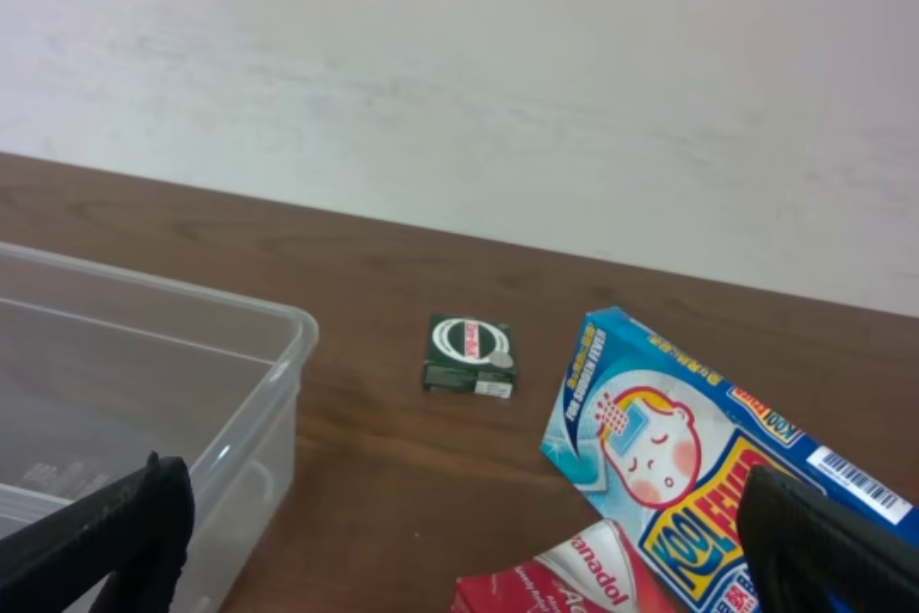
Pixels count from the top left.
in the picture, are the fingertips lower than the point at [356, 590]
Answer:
no
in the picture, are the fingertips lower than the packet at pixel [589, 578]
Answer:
no
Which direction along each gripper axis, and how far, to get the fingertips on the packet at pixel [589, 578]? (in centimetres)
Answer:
5.2 to the right, 13.1 down and 9.3 forward
